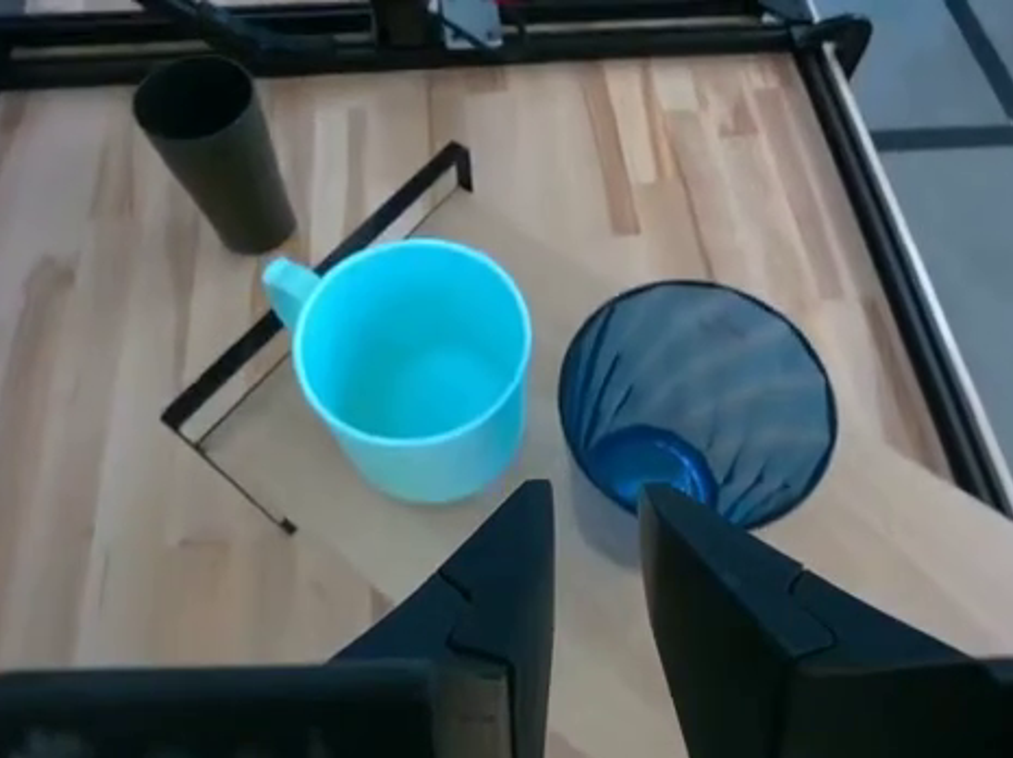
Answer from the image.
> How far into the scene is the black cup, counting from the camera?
around 494 millimetres
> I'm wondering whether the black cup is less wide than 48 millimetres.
no
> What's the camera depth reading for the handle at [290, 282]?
around 281 millimetres
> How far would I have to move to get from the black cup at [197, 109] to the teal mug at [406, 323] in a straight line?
around 309 millimetres
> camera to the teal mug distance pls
around 311 millimetres
